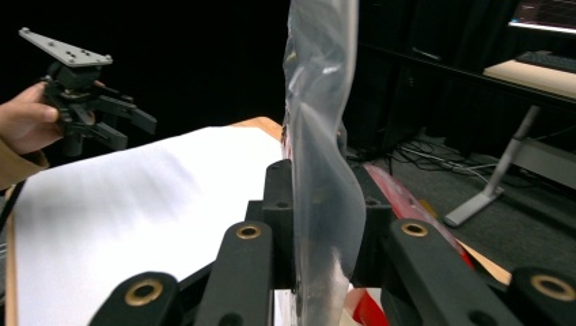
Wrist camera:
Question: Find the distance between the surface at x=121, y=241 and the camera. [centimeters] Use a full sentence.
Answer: The surface at x=121, y=241 has a depth from the camera of 44.6 cm.

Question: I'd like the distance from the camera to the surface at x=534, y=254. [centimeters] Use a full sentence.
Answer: The surface at x=534, y=254 is at a depth of 130.7 cm.

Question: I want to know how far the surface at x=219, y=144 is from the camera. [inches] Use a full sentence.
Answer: The surface at x=219, y=144 sits 27.1 in from the camera.

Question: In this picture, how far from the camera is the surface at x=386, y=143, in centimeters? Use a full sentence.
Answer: The surface at x=386, y=143 has a depth from the camera of 182.2 cm.

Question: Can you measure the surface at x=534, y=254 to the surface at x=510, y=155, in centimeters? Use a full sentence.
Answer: The surface at x=510, y=155 lies at a distance from the surface at x=534, y=254 of about 46.4 cm.

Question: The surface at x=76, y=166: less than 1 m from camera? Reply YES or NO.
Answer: YES

